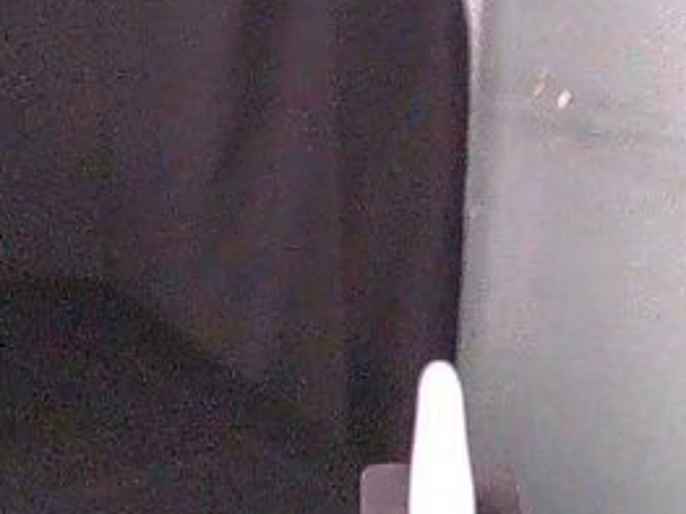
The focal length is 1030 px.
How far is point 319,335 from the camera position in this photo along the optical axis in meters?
0.949

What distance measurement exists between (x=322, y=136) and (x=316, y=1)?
0.118m

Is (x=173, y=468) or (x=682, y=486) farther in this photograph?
(x=682, y=486)

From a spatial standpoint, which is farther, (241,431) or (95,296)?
(95,296)

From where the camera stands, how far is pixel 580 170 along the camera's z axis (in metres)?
0.830

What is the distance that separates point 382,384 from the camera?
948 millimetres

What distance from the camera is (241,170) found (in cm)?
89.0

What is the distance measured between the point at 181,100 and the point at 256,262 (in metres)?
0.159

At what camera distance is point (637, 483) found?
0.834 metres

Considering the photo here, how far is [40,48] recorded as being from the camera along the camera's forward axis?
2.654ft

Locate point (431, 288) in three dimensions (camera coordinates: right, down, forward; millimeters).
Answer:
(78, 26, 914)

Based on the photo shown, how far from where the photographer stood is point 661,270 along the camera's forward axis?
78.5 centimetres

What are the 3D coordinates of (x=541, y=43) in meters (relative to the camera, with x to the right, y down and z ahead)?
(0.166, -0.178, 0.840)

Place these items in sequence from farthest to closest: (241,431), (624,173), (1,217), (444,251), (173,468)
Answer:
(444,251), (1,217), (624,173), (241,431), (173,468)

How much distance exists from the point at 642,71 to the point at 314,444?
1.241 feet

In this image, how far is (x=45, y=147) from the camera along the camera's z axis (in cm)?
84.0

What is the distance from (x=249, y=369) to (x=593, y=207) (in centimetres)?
33.9
